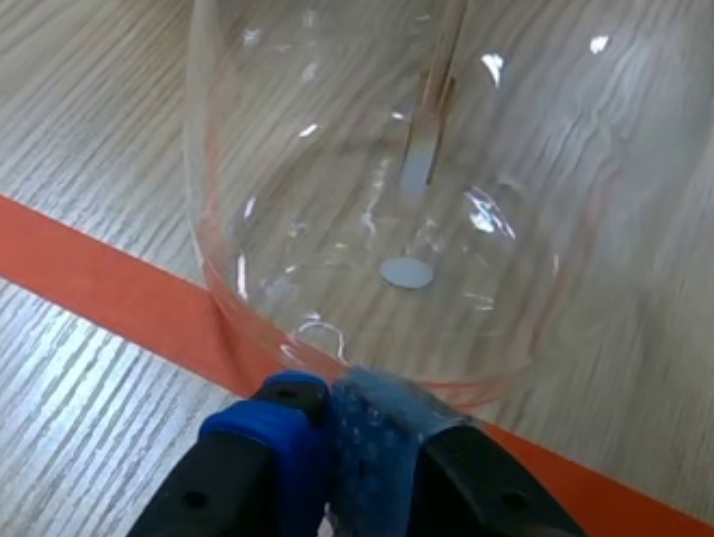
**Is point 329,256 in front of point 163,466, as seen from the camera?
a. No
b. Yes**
a

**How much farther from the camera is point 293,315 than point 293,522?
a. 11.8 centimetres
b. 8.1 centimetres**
b

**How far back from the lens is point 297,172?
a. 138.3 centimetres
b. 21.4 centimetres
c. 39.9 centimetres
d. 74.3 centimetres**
b

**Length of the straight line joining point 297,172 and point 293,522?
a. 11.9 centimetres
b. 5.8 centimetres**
a

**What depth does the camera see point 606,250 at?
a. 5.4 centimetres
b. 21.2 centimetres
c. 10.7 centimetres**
b

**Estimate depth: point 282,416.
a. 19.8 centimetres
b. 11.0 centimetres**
b

